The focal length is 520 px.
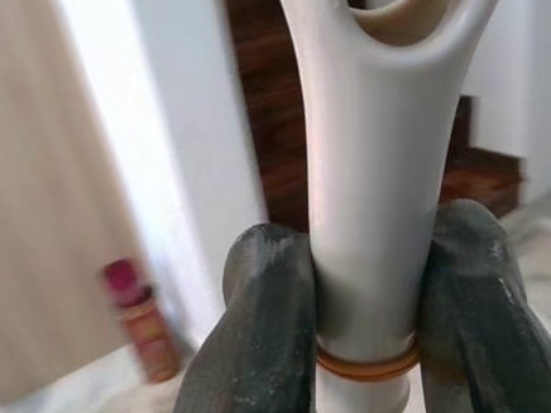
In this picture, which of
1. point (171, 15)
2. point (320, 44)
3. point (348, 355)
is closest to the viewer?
point (320, 44)

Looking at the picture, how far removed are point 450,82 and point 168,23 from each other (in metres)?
0.848

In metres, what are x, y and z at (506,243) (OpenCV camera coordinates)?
(0.042, 0.007, 0.090)

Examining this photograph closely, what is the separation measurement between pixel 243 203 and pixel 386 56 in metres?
0.928

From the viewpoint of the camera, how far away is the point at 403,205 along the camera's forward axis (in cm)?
7.4

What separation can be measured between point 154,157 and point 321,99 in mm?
929

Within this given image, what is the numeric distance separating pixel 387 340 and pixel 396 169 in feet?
0.109

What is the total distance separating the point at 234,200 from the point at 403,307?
35.32 inches

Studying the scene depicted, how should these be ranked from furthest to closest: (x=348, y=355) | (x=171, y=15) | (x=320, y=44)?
(x=171, y=15) → (x=348, y=355) → (x=320, y=44)

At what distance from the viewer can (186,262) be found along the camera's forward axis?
106.9 centimetres

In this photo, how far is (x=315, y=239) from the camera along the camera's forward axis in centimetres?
8.4

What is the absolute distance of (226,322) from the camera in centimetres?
7.2

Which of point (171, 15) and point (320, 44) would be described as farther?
point (171, 15)

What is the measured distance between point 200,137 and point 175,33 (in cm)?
17.0

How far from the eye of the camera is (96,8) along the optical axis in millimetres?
924

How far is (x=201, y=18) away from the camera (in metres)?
0.863

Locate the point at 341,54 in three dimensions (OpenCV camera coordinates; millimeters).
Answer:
(8, -18, 62)

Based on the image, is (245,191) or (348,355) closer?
(348,355)

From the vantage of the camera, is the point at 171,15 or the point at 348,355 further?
the point at 171,15

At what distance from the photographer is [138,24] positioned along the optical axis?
83.0cm

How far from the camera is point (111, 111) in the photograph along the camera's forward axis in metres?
1.083

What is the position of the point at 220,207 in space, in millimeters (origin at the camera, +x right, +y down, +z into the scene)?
(-99, 3, 965)

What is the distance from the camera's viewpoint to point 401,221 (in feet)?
0.246
